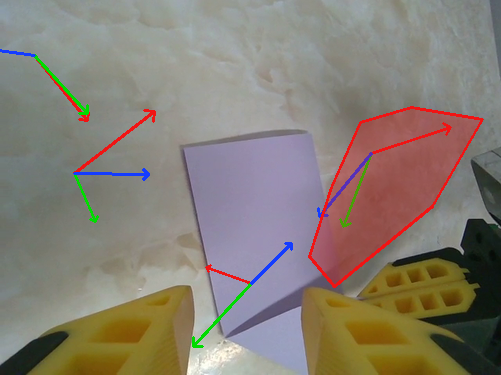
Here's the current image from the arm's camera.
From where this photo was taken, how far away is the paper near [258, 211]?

around 18.5 cm

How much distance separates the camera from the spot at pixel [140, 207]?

around 14.4 cm

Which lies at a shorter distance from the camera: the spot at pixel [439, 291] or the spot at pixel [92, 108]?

the spot at pixel [92, 108]

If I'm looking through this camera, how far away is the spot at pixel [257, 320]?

around 17.7 cm

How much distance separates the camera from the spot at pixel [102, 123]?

around 13.8 cm

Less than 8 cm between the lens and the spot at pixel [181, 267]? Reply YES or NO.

NO

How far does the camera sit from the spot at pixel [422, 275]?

around 18.2 cm

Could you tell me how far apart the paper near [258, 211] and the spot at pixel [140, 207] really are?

around 7.1 cm

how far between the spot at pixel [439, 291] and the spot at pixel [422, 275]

around 1.6 cm

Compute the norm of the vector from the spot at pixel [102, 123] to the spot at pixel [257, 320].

around 13.3 cm

